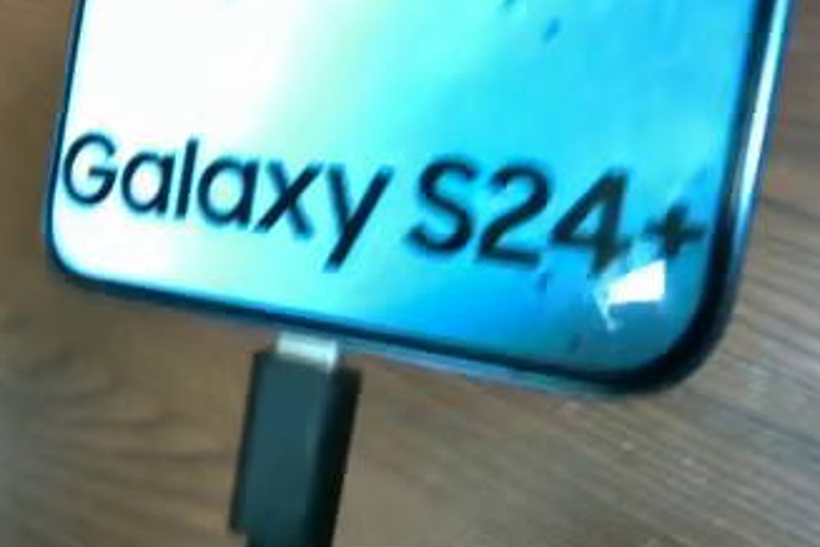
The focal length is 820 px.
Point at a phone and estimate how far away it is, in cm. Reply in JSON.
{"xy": [425, 71], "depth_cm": 7.6}
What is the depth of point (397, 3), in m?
0.077
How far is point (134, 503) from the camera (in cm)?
32.8
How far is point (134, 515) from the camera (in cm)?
32.6
